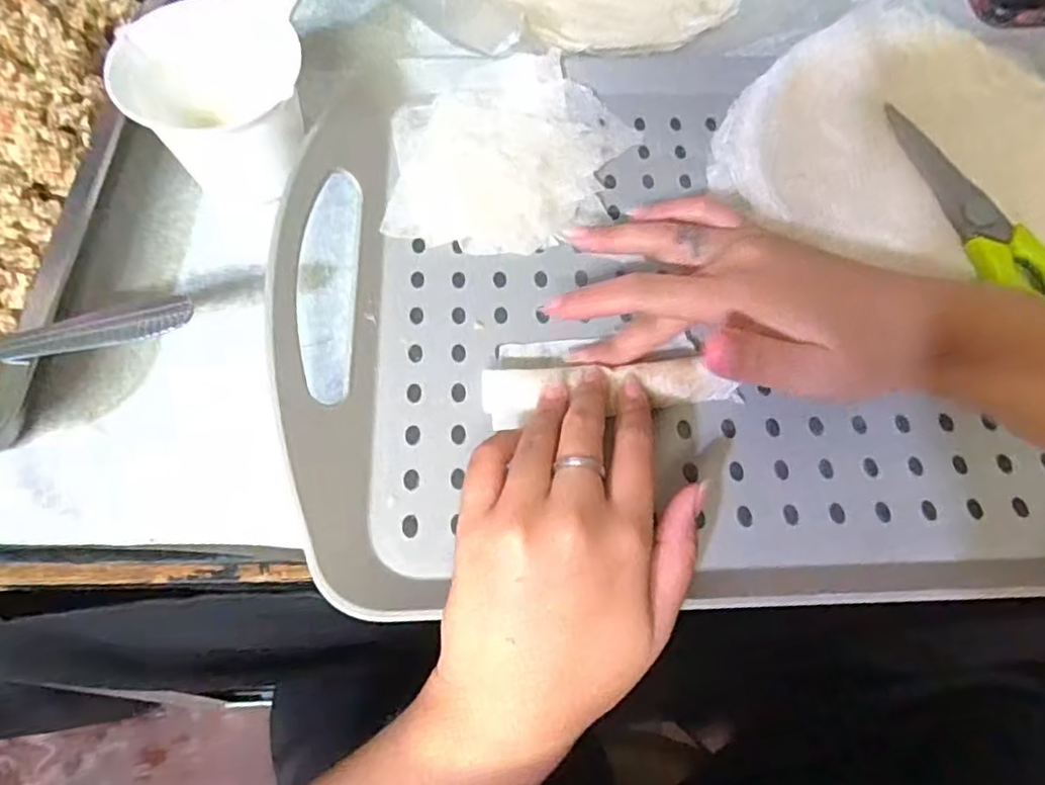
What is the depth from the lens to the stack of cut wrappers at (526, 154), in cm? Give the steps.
Edge pixels: (392, 142), (639, 142)
True size parallel to the image plane ≈ 13.6 cm
Size in the image = 639 − 392 = 247 px
Focal length ≈ 640 px
Depth = focal length × true size / size in the image = 640 × 13.6 / 247 = 35.2 cm
